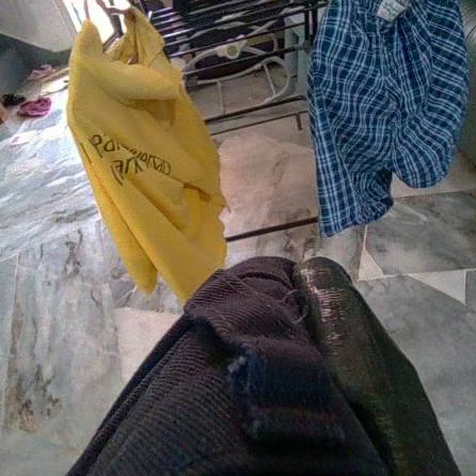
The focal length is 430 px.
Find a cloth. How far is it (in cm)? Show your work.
Position in the image: (390, 74)
Opposite edges: (311, 117), (462, 117)
Apparent span = 462 − 311 = 151 px
True span ≈ 22.1 cm
Depth = focal length × true span ÷ apparent span = 430 × 22.1 ÷ 151 = 62.9 cm
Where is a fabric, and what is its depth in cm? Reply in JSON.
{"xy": [233, 408], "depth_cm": 7.7}
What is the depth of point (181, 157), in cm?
68.6
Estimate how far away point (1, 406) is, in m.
1.04
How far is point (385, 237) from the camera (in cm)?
115.7
